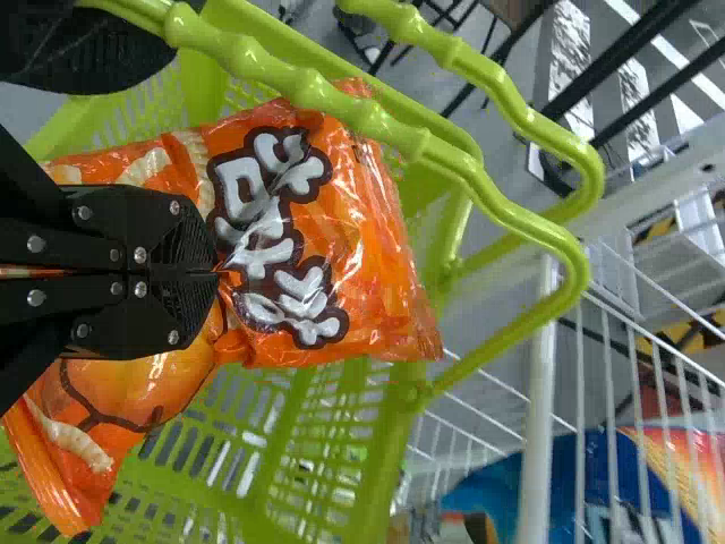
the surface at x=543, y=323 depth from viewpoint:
19.7 centimetres
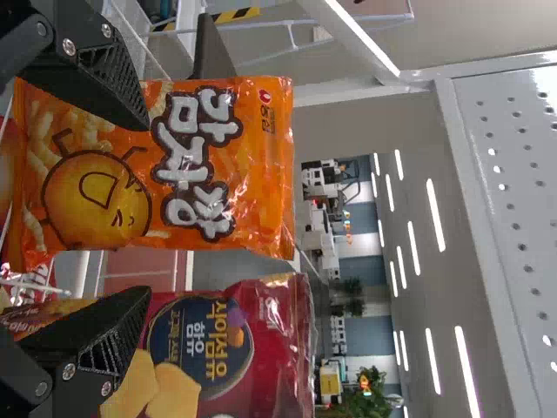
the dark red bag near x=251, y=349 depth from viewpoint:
23.6 centimetres
